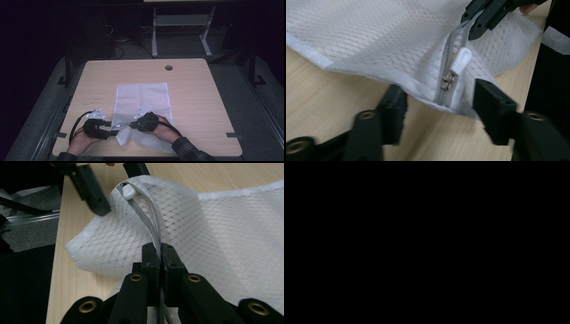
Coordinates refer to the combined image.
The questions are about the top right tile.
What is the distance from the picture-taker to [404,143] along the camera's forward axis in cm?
13.4

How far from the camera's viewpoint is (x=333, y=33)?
0.164 metres

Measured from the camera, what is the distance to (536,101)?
27.1 cm

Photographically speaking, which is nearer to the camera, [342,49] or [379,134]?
[379,134]

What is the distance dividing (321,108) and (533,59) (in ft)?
0.931

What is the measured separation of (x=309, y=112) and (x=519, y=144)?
15.8cm

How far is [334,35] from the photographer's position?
0.164m

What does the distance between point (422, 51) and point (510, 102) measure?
0.303 ft

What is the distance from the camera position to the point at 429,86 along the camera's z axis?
0.105m

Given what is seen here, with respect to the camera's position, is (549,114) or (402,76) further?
(549,114)

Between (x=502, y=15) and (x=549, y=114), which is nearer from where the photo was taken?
(x=502, y=15)

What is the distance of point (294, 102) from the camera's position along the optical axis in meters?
0.128

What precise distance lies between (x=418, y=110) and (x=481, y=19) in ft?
0.341

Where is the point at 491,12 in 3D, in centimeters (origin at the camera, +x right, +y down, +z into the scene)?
(5.5, -5.9, 12.5)

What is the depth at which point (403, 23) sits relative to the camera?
0.195 metres

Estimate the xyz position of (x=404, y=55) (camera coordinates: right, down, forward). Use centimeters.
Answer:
(-2.2, -2.4, 13.7)

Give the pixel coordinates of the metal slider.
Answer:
(448, 80)

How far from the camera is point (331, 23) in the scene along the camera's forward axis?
0.170m
